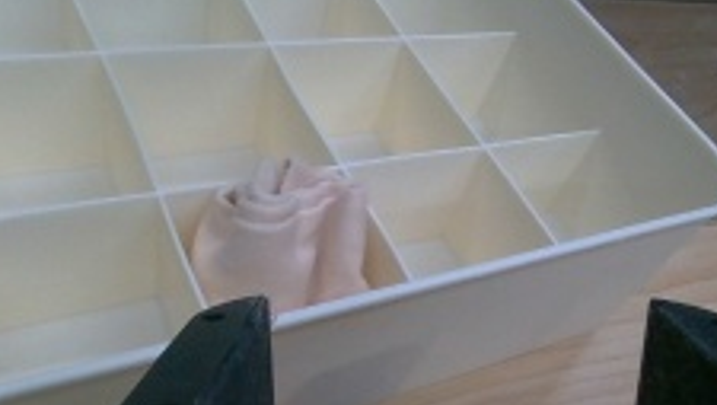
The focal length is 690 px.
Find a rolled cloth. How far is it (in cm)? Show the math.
Position in the image: (285, 228)
Endpoints: (195, 237), (364, 237)
Size in pixels = 364 - 195 = 169 px
Physical size ≈ 4.9 cm
Distance from the camera = focal length × physical size / size in pixels = 690 × 4.9 / 169 = 20.0 cm
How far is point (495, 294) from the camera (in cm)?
18.7
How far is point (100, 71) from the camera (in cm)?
22.6
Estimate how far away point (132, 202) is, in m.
0.191
